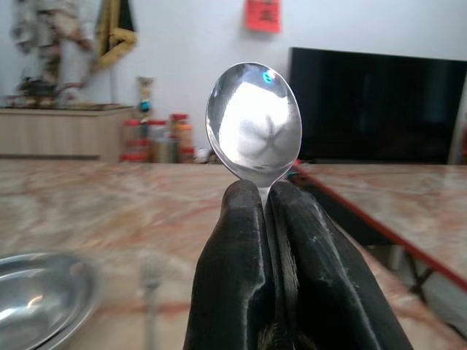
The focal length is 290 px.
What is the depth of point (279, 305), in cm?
6.5
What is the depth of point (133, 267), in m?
0.392
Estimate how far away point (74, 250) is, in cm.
43.1
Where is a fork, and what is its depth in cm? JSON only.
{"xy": [149, 273], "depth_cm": 38.3}
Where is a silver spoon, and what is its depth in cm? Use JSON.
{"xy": [253, 122], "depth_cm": 12.2}
